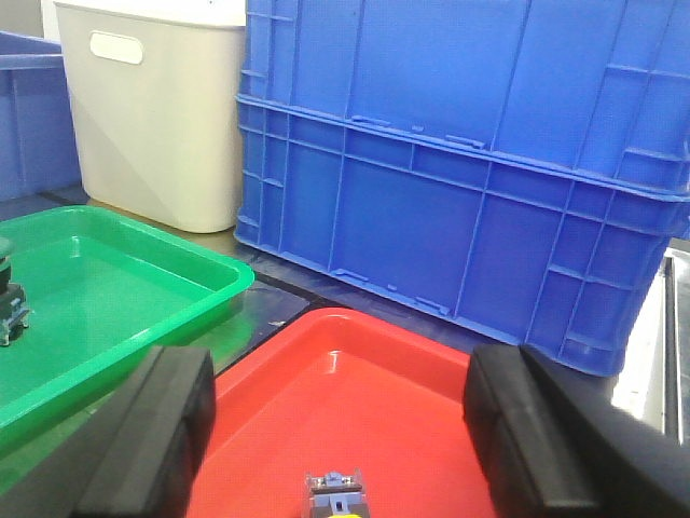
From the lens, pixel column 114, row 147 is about 61.6 cm away.
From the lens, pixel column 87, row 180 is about 66.6 cm away.
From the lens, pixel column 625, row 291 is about 41.7 cm away.
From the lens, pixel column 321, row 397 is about 38.4 cm away.
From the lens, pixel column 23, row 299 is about 41.4 cm away.
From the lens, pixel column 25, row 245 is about 53.9 cm away.
